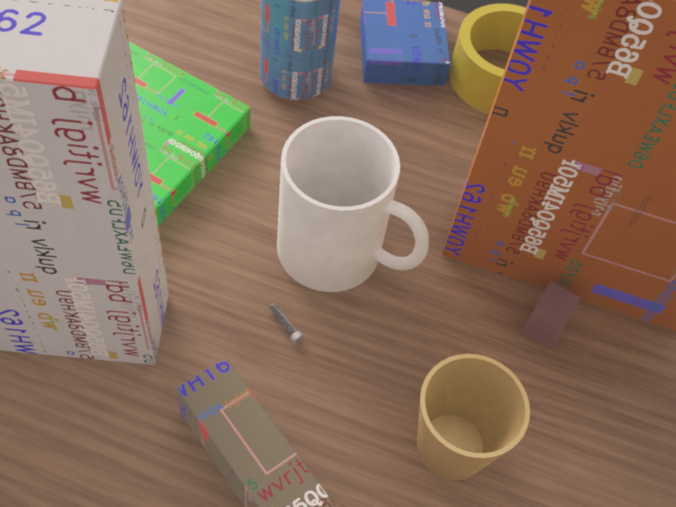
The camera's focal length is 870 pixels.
Query: Check which of the mug at column 341, row 179 and the spot at column 286, row 174 is farther from the camera.
Result: the mug at column 341, row 179
Query: What is the depth value of the box at column 404, row 42? In centimetres, please.
Result: around 79.3 centimetres
Query: Camera-to-cup at column 469, row 415 range? In centimetres, please.
Result: around 62.3 centimetres
Query: 100 centimetres: is the spot at column 58, row 227 farther than that from the camera?
Result: no
Query: Please report the distance between the lens and the bolt at column 286, row 324. In centimetres, please.
Result: around 65.4 centimetres
Query: What depth does the camera see the spot at column 498, row 471 at? In centimetres, please.
Result: around 61.4 centimetres
Query: Where along the depth axis is the spot at column 646, row 196, counting from the camera? In centimetres, please.
Result: around 57.8 centimetres
Query: Is the spot at column 517, row 101 at a shallower depth than the spot at column 376, row 140?
Result: yes
